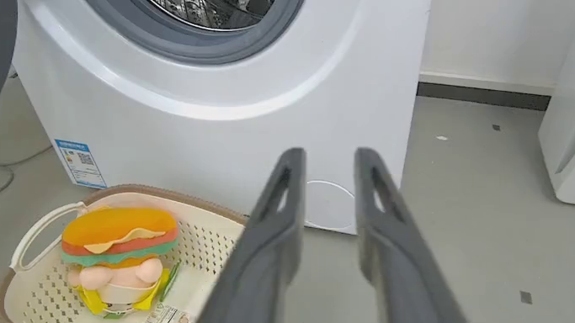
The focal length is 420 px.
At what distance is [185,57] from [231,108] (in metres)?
0.095

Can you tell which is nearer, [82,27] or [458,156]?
[82,27]

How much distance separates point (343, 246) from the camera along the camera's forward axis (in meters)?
0.723

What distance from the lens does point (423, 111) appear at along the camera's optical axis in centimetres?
101.4

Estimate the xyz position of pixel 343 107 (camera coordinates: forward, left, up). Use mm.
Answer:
(536, -74, 72)

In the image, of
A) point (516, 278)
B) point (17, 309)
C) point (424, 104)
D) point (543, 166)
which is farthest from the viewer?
point (424, 104)

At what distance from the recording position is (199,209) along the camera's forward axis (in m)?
0.615

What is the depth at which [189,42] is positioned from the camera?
57.7 cm

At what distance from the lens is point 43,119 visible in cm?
73.4

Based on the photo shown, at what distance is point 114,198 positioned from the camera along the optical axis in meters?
0.634

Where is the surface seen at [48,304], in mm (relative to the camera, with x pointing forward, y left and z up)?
(590, 322, -193)

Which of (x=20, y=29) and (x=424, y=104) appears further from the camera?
(x=424, y=104)

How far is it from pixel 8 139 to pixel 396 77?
0.969 metres

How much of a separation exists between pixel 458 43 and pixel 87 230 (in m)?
0.842

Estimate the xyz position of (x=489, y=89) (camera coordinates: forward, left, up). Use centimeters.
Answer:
(97.9, -50.1, 18.0)

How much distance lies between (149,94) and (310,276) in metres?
0.382

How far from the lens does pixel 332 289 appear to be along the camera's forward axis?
26.12 inches

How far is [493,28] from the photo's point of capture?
884 mm

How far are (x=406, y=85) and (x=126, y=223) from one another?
41.8 cm

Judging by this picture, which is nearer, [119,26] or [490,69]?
[119,26]

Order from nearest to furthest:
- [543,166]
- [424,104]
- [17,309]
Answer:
[17,309] → [543,166] → [424,104]

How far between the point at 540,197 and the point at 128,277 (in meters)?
0.745

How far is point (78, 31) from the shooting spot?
23.95 inches
